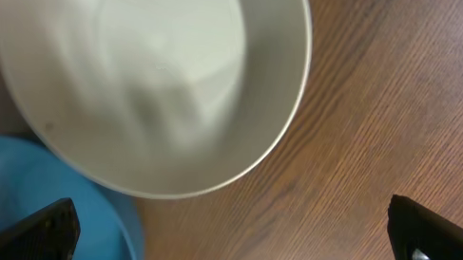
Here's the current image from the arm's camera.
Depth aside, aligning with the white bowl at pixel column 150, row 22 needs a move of 6 centimeters left and 3 centimeters up.
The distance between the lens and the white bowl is 22 centimeters.
